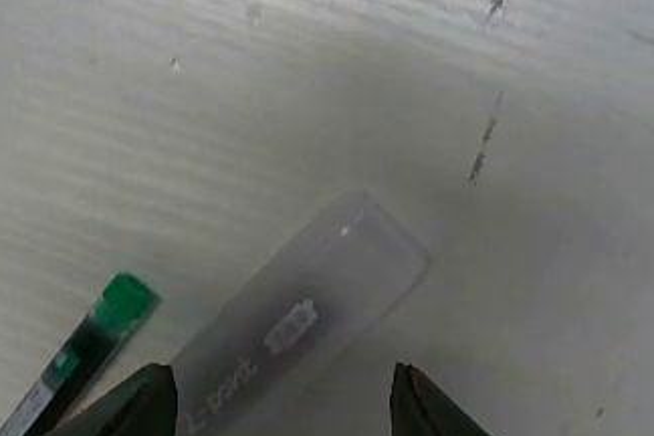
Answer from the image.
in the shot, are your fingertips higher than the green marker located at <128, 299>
No

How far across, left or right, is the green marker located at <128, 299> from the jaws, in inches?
Left 1.3 inches

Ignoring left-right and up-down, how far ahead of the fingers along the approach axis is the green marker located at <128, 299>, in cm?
2.3 centimetres

